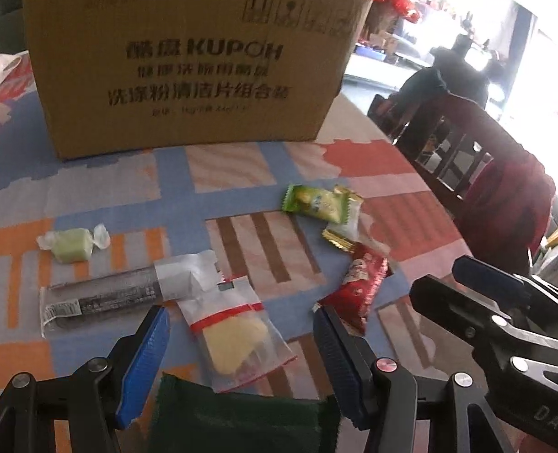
distance camera the point at (169, 103) 17.2 centimetres
i need the depth for the point at (263, 102) 19.9 centimetres
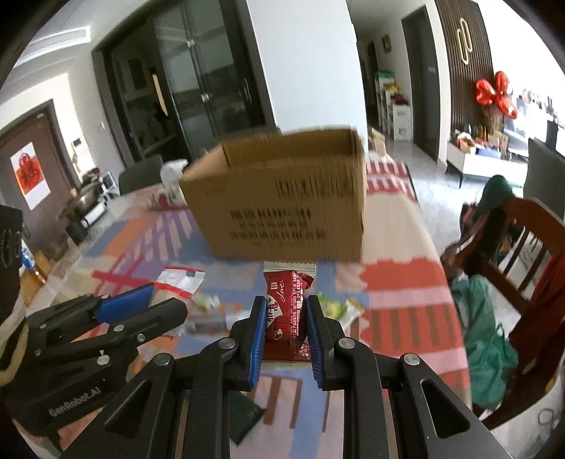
distance camera the point at (249, 311) 25.2 centimetres
i need the depth for the point at (327, 331) 8.1 centimetres
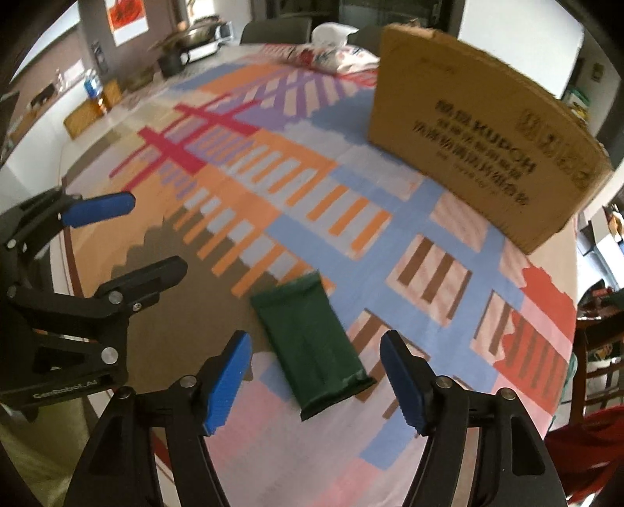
distance camera the point at (424, 338) 15.5 centimetres
i need the depth for the point at (393, 88) 17.0 centimetres
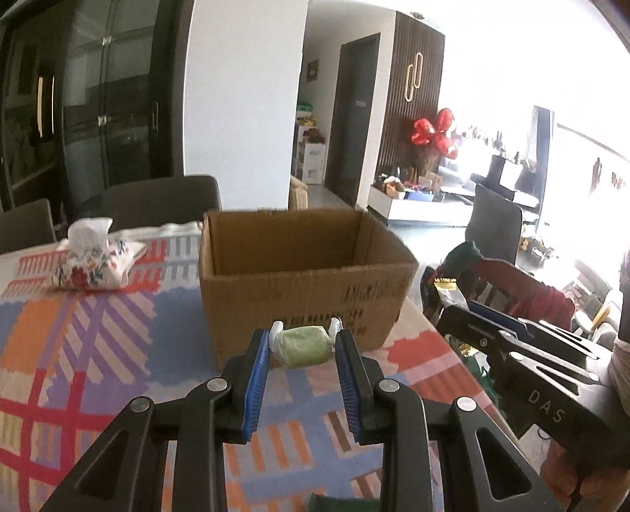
distance camera the point at (200, 117) 108.2 centimetres
i need the depth for the point at (476, 156) 272.3 centimetres
